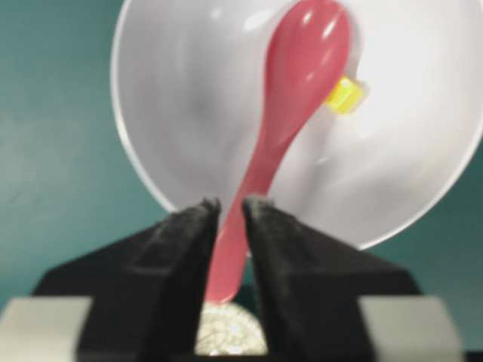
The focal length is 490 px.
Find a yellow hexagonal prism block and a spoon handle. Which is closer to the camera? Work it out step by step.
Yellow hexagonal prism block: pixel (345, 95), depth: about 23.9 cm
Spoon handle: pixel (230, 257), depth: about 20.8 cm
Compare the depths: 20.8 < 23.9
Answer: spoon handle
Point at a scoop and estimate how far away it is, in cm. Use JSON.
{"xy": [309, 45], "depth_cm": 24.1}
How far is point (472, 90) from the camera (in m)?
0.198
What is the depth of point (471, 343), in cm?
27.2
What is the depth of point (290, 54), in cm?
24.3
